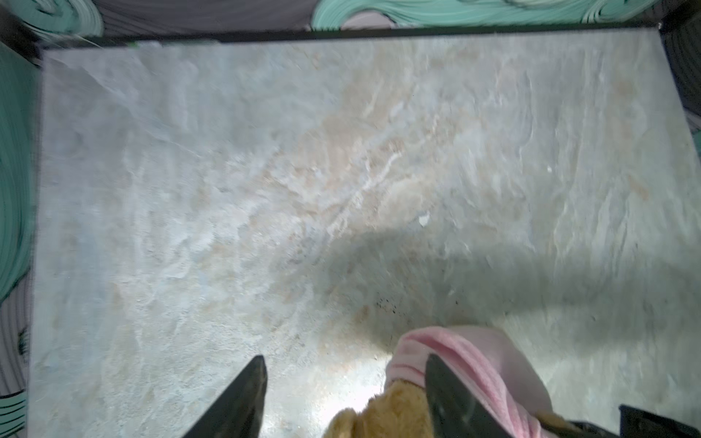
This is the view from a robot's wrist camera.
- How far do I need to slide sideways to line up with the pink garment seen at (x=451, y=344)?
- right by 96 millimetres
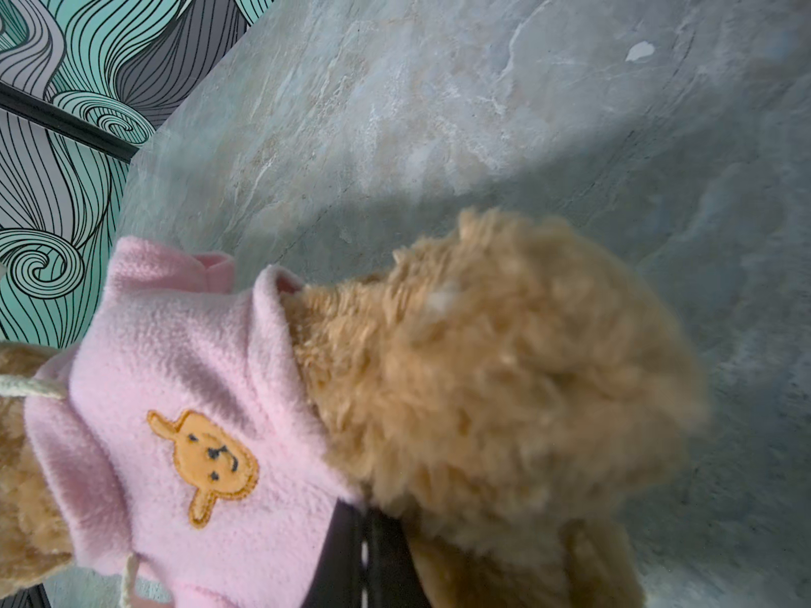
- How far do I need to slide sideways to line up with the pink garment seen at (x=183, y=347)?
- left by 58 millimetres
